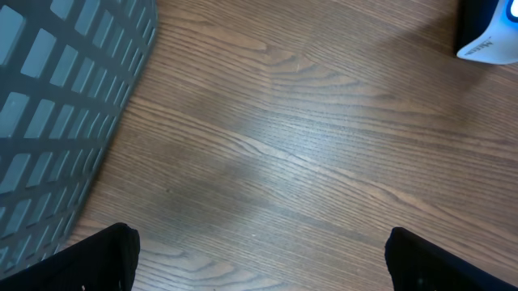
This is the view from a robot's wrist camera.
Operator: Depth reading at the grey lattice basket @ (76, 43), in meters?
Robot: 0.167
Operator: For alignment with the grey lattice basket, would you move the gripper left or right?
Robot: left
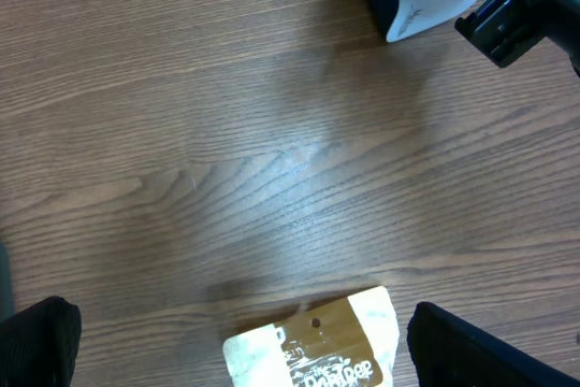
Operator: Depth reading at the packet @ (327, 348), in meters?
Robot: 0.270
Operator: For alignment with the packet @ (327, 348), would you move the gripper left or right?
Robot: right
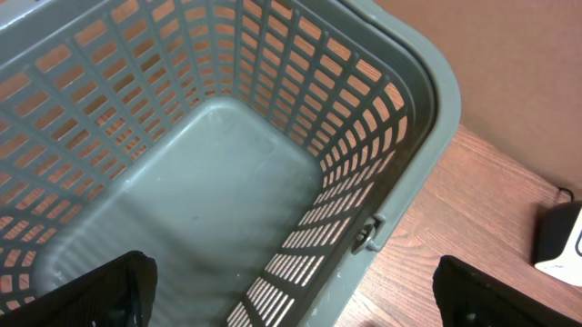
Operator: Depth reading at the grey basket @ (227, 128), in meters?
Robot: 0.465
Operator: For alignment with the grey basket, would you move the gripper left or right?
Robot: left
